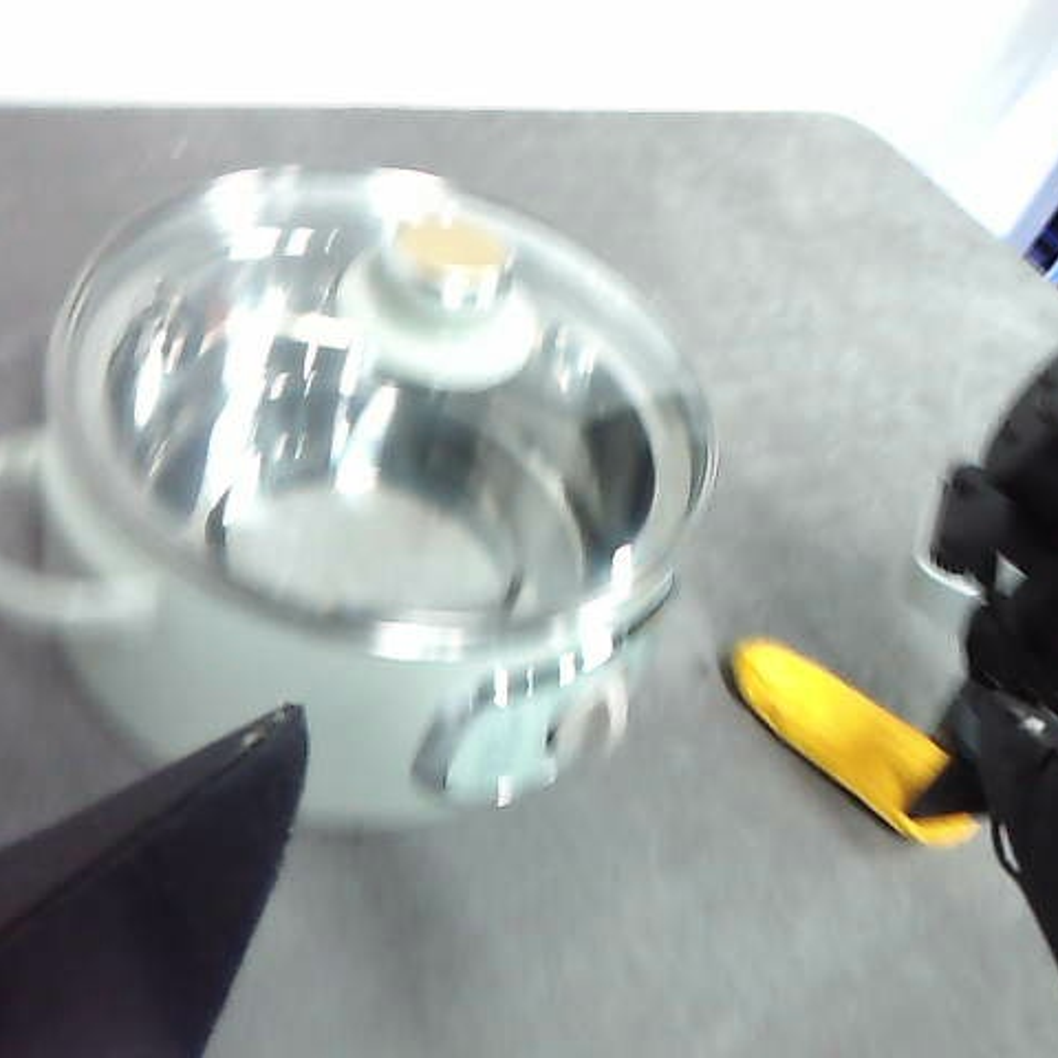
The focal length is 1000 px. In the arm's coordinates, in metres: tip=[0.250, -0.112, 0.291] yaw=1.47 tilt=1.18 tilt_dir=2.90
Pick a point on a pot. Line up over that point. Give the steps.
Pot: at (188, 640)
Going straight down, the gripper lands: below the picture
Gap right in the picture ≈ -0.095 m
Gap up in the picture ≈ 0.126 m
Picture right, in the arm's axes = (cos(yaw), sin(yaw)) = (cos(1.47), sin(1.47)) = (0.101, 0.995)
Picture up, in the arm's axes = (-sin(yaw), cos(yaw)) = (-0.995, 0.101)
Move = gap right × picture right + gap up × picture up = -0.095 × (0.101, 0.995) + 0.126 × (-0.995, 0.101) = (-0.135, -0.082) m
Target = tip + move = (0.250, -0.112) + (-0.135, -0.082) = (0.115, -0.194) m
Distance to move = √((-0.135)² + (-0.082)²) = 0.158 m
Lined up before the move (within 0.02 m)? 0.158 ≥ 0.02, so no
